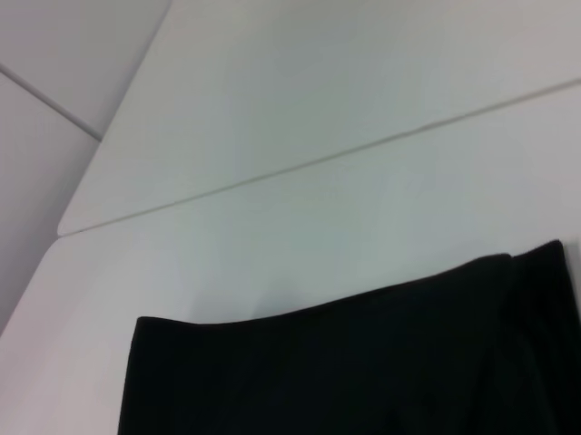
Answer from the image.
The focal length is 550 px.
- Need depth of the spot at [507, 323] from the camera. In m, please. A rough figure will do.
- about 0.26m
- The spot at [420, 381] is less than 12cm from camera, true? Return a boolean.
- false
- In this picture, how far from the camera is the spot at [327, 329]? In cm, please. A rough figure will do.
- about 34cm
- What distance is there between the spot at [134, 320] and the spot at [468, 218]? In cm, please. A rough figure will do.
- about 32cm
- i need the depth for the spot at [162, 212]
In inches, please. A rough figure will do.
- about 23in
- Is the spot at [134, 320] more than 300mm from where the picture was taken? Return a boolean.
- true
